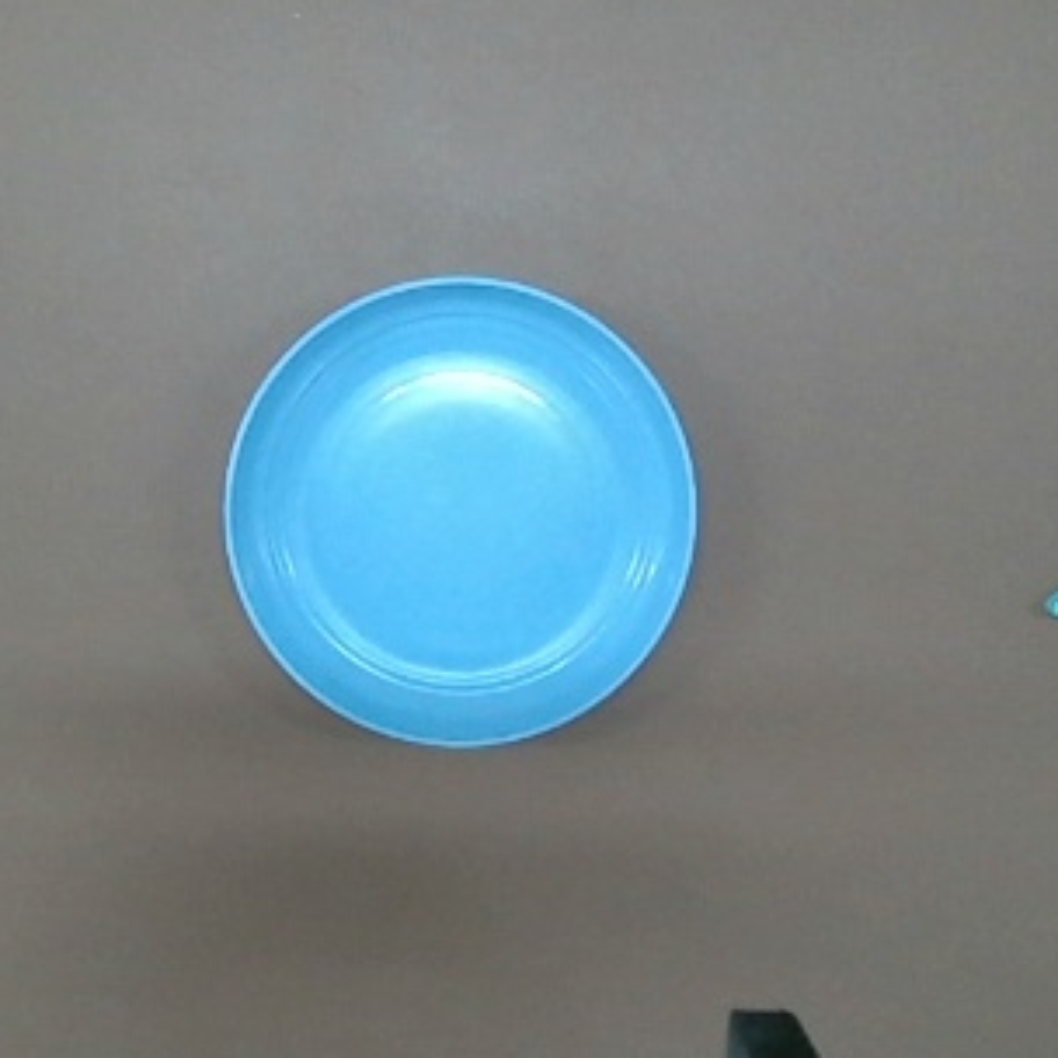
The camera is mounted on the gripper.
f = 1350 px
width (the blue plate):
19.8 cm
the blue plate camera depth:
58.3 cm
